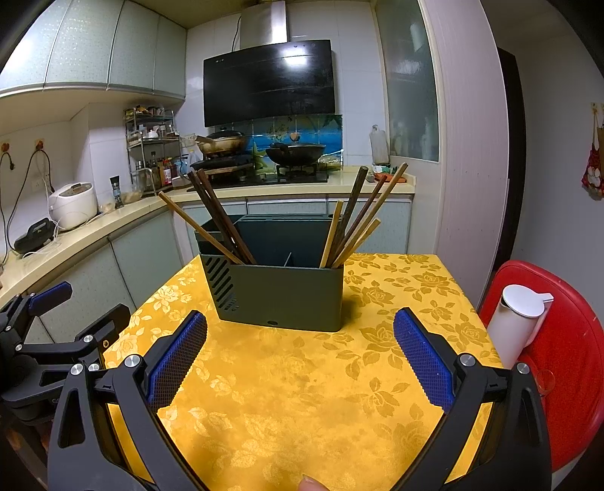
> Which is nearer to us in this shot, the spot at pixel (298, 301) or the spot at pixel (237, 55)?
The spot at pixel (298, 301)
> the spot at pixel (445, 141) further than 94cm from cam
No
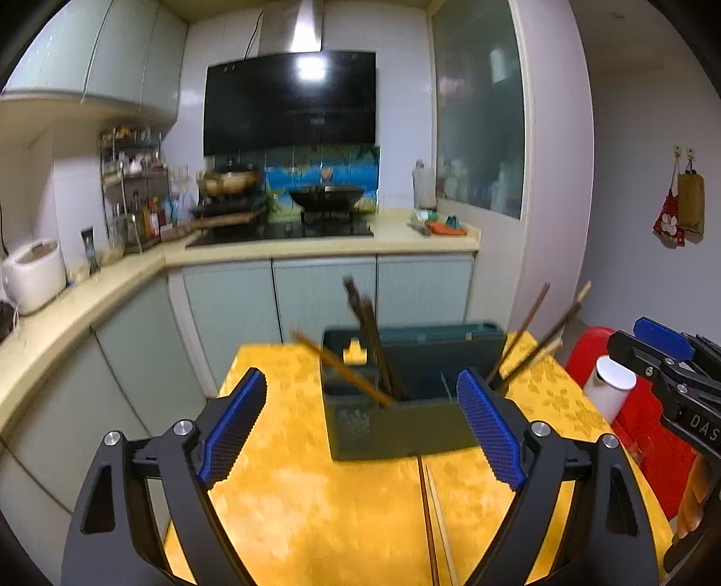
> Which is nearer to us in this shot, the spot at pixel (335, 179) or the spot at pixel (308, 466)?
The spot at pixel (308, 466)
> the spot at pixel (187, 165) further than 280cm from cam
No
